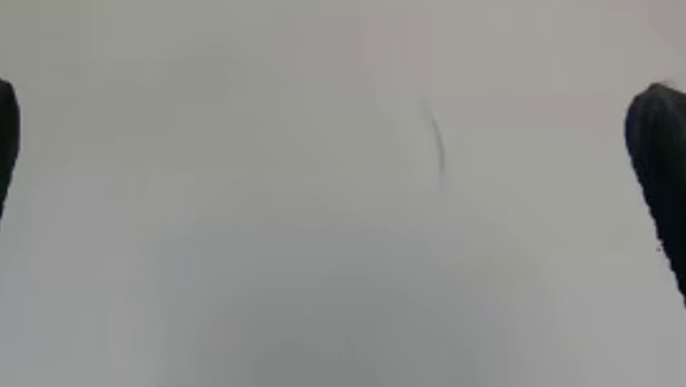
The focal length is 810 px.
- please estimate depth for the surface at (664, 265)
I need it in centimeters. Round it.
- around 39 centimeters
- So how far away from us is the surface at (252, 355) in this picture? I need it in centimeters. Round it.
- around 33 centimeters
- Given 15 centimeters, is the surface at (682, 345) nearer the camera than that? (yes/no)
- no
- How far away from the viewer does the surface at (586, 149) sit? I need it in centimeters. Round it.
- around 44 centimeters
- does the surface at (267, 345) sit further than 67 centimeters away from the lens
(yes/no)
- no
